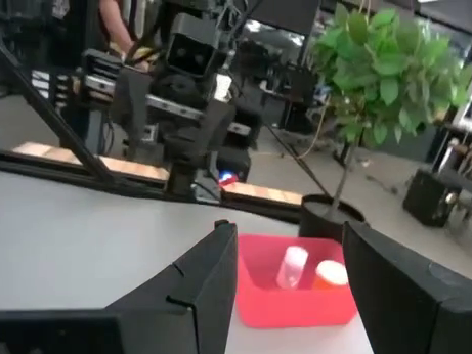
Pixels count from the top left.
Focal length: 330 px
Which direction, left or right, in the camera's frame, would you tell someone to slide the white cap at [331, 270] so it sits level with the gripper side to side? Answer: left
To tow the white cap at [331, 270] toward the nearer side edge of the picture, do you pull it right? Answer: yes
